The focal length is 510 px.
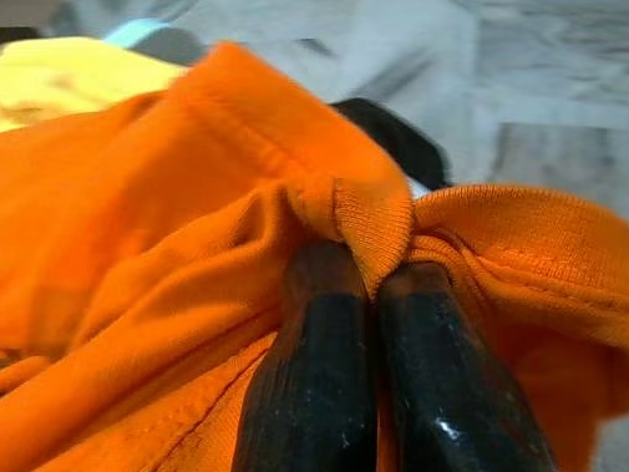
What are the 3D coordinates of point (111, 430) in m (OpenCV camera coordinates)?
(-0.040, 0.038, 0.097)

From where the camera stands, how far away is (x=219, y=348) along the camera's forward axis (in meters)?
0.102

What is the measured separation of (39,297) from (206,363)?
4.6cm

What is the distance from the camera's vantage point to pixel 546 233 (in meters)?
0.085

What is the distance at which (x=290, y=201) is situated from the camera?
0.318ft

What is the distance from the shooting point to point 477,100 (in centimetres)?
106.4

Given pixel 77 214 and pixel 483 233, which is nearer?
pixel 483 233

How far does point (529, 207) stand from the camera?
0.086 metres

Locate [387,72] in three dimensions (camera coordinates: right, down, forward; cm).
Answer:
(16.7, -37.3, 114.3)

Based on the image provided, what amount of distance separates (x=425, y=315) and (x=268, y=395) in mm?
24

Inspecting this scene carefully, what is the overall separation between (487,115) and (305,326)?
1072 millimetres

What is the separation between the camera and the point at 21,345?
0.118m

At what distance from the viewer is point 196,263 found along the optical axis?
10.1cm

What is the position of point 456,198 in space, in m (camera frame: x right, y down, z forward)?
(0.025, -0.007, 0.089)

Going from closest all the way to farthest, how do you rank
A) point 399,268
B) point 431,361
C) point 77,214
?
point 431,361
point 399,268
point 77,214

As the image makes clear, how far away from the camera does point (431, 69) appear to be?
1128 mm

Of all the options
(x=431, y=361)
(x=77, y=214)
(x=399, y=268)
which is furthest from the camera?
(x=77, y=214)

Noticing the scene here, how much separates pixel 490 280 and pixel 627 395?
34mm

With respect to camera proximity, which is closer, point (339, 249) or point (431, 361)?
point (431, 361)

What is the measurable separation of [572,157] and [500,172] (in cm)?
14.7

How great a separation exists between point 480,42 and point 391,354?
123.5 cm

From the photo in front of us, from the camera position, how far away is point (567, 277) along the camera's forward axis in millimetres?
81

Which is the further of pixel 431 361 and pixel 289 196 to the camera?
pixel 289 196
